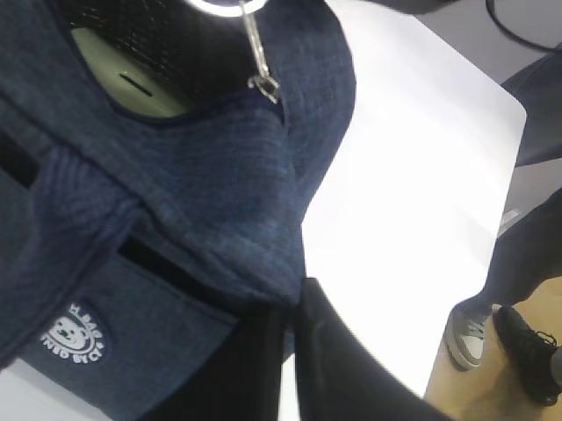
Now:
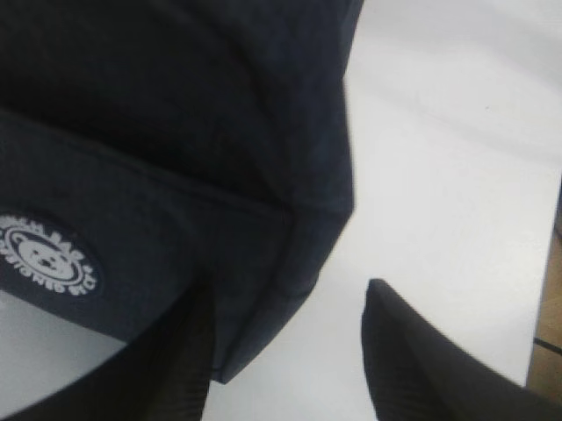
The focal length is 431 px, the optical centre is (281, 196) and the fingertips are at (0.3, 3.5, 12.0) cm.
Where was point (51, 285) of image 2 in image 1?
[58, 351]
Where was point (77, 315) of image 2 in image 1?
[66, 378]
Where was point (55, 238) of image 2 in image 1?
[85, 318]
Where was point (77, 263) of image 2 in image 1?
[93, 339]
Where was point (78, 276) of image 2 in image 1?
[87, 348]
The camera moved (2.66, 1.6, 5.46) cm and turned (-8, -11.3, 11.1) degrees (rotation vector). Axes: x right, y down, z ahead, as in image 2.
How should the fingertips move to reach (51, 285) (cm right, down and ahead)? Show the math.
Same point in image 1: (58, 351)
Lens distortion: small
Without the rotation = (58, 351) rotated by (8, 11.3, -11.1) degrees = (187, 305)
Disparity in x = 187 - 51 = 136 px
Pixels from centre = 187 - 281 = -94 px
Depth = (focal length * move right - pixels from centre * move ahead) / disparity = (431 * 2.66 - (-94) * 5.46) / 136 = (1146.46 - (-513.24)) / 136 = 1659.7 / 136 = 12.2 cm
Right of the camera = (x - centre x) * depth / focal length = (51 - 281) * 12.2 / 431 = -6.5 cm
Down from the camera = (y - centre y) * depth / focal length = (285 - 196) * 12.2 / 431 = 2.5 cm
Offset = (right, down, depth) - fingertips = (-6.5, 2.5, 12.2) - (0.3, 3.5, 12.0) = (-6.8, -1.0, 0.2) cm
Is that point where the fingertips would close? no
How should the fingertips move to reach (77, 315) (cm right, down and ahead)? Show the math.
Same point in image 1: (66, 378)
Lens distortion: small
Without the rotation = (66, 378) rotated by (8, 11.3, -11.1) degrees = (199, 327)
Disparity in x = 199 - 77 = 122 px
Pixels from centre = 199 - 281 = -82 px
Depth = (focal length * move right - pixels from centre * move ahead) / disparity = (431 * 2.66 - (-82) * 5.46) / 122 = (1146.46 - (-447.72)) / 122 = 1594.18 / 122 = 13.1 cm
Right of the camera = (x - centre x) * depth / focal length = (77 - 281) * 13.1 / 431 = -6.2 cm
Down from the camera = (y - centre y) * depth / focal length = (315 - 196) * 13.1 / 431 = 3.6 cm
Offset = (right, down, depth) - fingertips = (-6.2, 3.6, 13.1) - (0.3, 3.5, 12.0) = (-6.5, 0.1, 1.1) cm
Is that point where the fingertips would close? no
